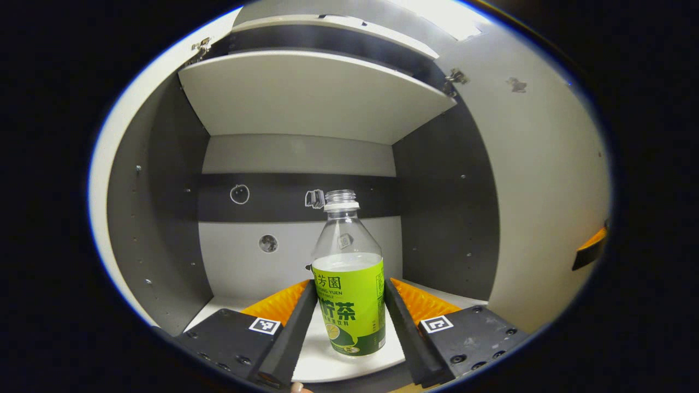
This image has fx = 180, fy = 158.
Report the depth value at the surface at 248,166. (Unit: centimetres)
32.8
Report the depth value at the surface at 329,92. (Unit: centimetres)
24.4
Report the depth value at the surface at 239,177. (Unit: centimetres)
31.7
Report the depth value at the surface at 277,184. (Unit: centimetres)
34.6
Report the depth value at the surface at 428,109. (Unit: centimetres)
29.1
